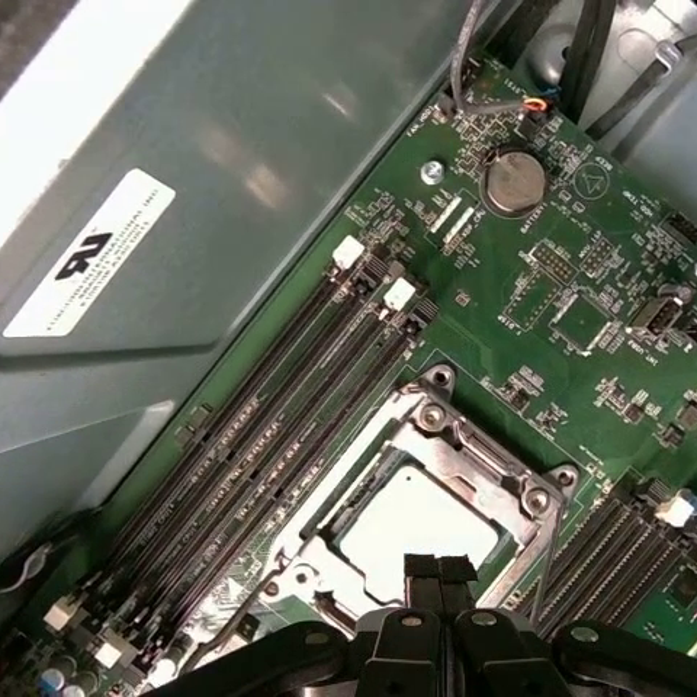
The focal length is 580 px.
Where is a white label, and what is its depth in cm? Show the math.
Pixel: (79, 276)
Endpoints: (33, 336), (154, 179)
Size in pixels = sqrt((154 - 33)^2 + (336 - 179)^2) = 198 px
Actual size: about 3.0 cm
Distance = focal length * actual size / size in pixels = 580 * 3.0 / 198 = 8.8 cm
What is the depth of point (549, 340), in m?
0.198
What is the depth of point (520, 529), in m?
0.193
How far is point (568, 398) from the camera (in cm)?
19.9
